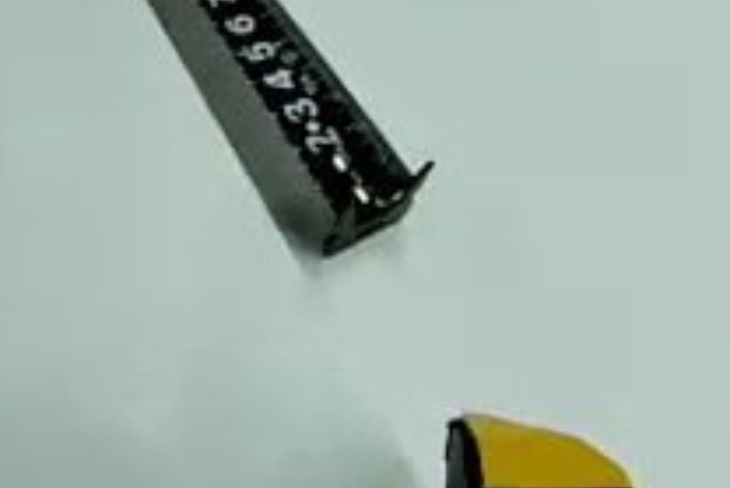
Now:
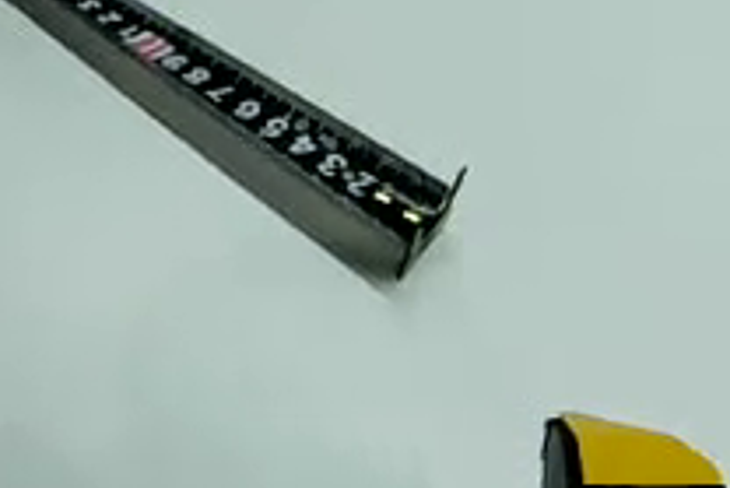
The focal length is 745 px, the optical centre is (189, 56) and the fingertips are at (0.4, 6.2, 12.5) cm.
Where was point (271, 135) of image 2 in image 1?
[252, 58]
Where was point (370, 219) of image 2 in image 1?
[313, 182]
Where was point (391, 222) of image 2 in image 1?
[333, 193]
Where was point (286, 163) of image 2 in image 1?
[252, 93]
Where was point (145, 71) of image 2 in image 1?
out of view
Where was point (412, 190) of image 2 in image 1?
[370, 167]
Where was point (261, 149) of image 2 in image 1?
[238, 71]
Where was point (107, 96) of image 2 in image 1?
out of view
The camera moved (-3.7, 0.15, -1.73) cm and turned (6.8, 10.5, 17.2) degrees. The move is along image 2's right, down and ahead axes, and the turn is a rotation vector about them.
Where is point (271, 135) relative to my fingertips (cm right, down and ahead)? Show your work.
Same point in image 1: (252, 58)
Lens distortion: small
With the camera's turn undone = (252, 58) rotated by (-6.8, -10.5, -17.2) degrees = (128, 147)
Disparity in x = 128 - 271 = -143 px
Pixels from centre = 128 - 189 = -61 px
Depth = (focal length × move right - pixels from centre × move ahead) / disparity = (745 × (-3.7) - (-61) × (-1.73)) / (-143) = (-2756.5 - 105.53) / (-143) = -2862.03 / (-143) = 20.0 cm
Right of the camera = (x - centre x) × depth / focal length = (271 - 189) × 20.0 / 745 = 2.2 cm
Down from the camera = (y - centre y) × depth / focal length = (135 - 56) × 20.0 / 745 = 2.1 cm
Offset = (right, down, depth) - fingertips = (2.2, 2.1, 20.0) - (0.4, 6.2, 12.5) = (1.8, -4.1, 7.5) cm
Between the fingers? no
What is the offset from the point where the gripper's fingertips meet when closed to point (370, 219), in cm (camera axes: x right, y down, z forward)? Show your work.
Same point in image 1: (313, 182)
Lens distortion: small
With the camera's turn undone = (313, 182) rotated by (-6.8, -10.5, -17.2) degrees = (224, 248)
Disparity in x = 224 - 370 = -146 px
Pixels from centre = 224 - 189 = 35 px
Depth = (focal length × move right - pixels from centre × move ahead) / disparity = (745 × (-3.7) - 35 × (-1.73)) / (-146) = (-2756.5 - (-60.55)) / (-146) = -2695.95 / (-146) = 18.5 cm
Right of the camera ≈ 4.6 cm
Down from the camera ≈ 4.2 cm
Offset = (right, down, depth) - fingertips = (4.6, 4.2, 18.5) - (0.4, 6.2, 12.5) = (4.2, -2.0, 6.0) cm
Between the fingers? no
